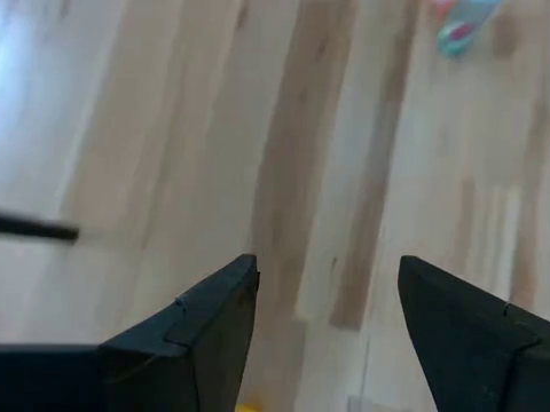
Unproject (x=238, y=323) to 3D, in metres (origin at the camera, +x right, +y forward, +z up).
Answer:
(-0.008, 0.082, -0.026)

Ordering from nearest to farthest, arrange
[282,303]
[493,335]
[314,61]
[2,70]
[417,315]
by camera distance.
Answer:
[493,335] → [417,315] → [282,303] → [314,61] → [2,70]

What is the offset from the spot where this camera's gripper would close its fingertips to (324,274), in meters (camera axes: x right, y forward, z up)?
(0.014, 0.130, -0.024)

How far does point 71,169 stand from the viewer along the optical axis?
272mm

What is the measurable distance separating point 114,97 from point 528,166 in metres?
0.29

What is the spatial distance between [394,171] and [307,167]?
5.8 centimetres

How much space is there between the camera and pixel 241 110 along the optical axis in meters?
0.27

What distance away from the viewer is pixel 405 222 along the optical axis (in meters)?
0.24

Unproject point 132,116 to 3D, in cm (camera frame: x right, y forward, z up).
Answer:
(-10.2, 27.4, 6.5)

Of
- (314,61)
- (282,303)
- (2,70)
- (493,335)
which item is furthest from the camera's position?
(2,70)

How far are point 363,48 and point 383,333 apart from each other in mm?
196

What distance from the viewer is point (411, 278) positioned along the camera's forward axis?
0.308 ft

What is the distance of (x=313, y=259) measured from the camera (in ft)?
0.79

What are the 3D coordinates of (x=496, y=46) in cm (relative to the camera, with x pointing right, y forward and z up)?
(15.6, 25.0, 11.3)

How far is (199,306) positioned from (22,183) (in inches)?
10.34

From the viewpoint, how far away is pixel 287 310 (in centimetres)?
23.7

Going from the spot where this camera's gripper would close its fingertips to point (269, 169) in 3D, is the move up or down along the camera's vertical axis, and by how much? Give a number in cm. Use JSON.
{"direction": "up", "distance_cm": 4.5}

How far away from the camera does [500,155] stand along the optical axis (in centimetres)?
23.7

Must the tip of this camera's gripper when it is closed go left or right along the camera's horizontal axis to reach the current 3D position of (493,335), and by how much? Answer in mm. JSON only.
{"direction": "right", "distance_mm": 20}

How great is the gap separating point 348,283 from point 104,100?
0.22 meters

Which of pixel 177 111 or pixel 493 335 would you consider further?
pixel 177 111

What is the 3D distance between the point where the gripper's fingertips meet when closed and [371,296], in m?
0.14

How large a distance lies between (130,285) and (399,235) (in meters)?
0.18

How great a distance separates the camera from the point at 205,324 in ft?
0.21

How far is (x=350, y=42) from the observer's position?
0.26 meters

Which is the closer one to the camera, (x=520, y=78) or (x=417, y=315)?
(x=417, y=315)

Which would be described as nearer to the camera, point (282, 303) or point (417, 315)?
point (417, 315)
